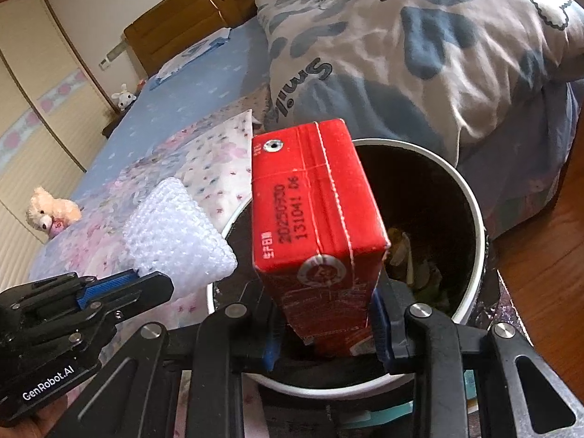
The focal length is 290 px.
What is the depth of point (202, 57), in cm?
161.4
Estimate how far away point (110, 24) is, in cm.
169.3
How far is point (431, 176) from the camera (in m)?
0.21
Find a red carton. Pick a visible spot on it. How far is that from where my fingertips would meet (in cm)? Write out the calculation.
Where the fingertips would meet: pixel (327, 262), depth ≈ 12.9 cm
Red carton: pixel (322, 242), depth ≈ 6.3 cm
Ahead = object depth − fingertip depth = 6.3 − 12.9 = -6.6 cm
Right of the fingertips ≈ -0.2 cm
Down from the fingertips ≈ -2.3 cm
Total distance = √(ahead² + right² + down²) = √((-6.6)² + (-0.2)² + (-2.3)²) = 7.0 cm
